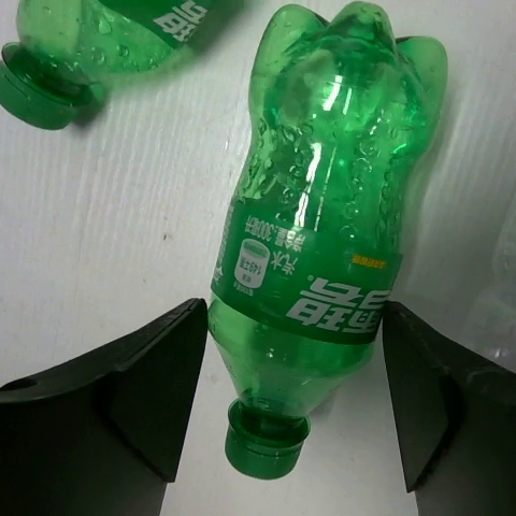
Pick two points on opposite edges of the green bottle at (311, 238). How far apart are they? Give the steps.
Physical size ≈ 5.7 cm
Endpoints: (227, 217), (400, 262)
Size in the image = √((400 - 227)² + (262 - 217)²) = 179 px
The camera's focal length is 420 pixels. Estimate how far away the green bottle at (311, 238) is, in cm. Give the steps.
Distance from the camera = focal length · physical size / size in the image = 420 · 5.7 / 179 = 13.4 cm
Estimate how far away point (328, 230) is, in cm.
12.2
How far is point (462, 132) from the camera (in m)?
0.16
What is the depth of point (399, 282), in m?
0.18
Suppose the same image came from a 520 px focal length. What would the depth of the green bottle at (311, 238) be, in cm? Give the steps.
Distance from the camera = focal length · physical size / size in the image = 520 · 5.7 / 179 = 16.6 cm
